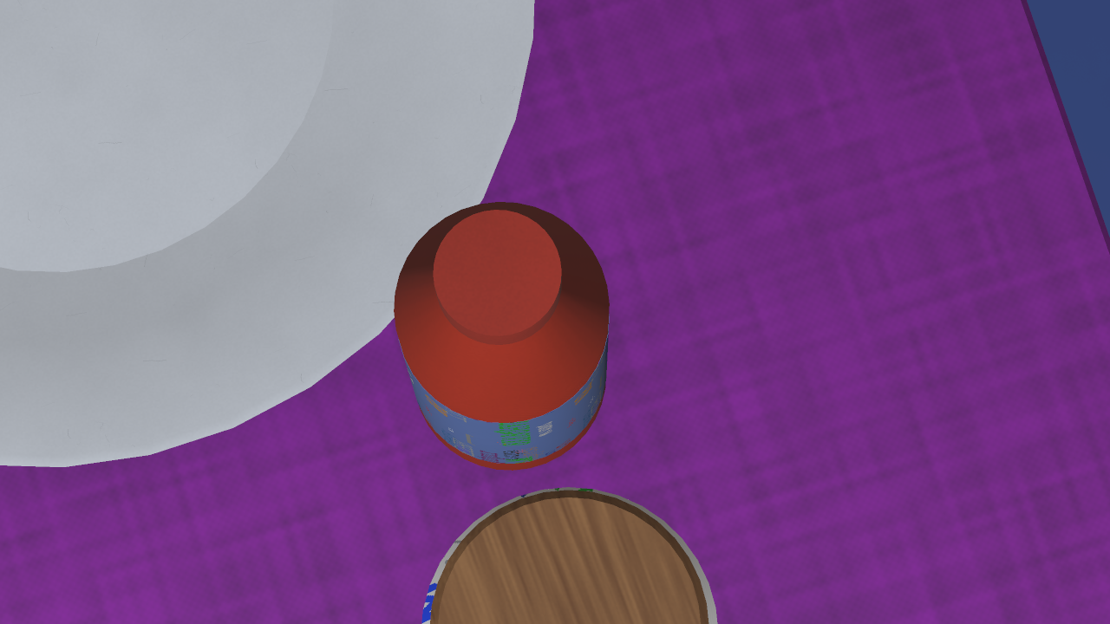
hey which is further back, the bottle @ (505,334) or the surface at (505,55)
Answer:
The surface at (505,55)
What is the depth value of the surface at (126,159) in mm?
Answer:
1022 millimeters
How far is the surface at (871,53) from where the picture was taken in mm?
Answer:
1030 millimeters
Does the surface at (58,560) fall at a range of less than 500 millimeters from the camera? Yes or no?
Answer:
No
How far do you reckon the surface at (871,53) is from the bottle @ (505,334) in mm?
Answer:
214 millimeters
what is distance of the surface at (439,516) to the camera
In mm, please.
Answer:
1009 millimeters
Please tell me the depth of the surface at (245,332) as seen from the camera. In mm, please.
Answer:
1002 millimeters
